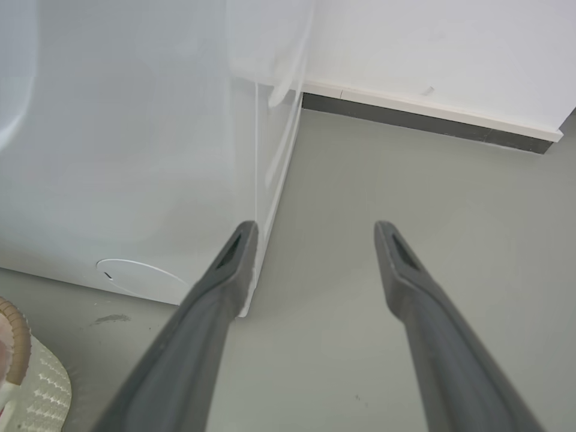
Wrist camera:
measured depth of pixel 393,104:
74cm
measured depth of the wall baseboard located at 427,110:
72cm
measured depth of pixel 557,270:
51cm
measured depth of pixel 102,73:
15cm
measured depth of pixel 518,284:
48cm
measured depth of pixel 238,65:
16cm
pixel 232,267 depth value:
9cm
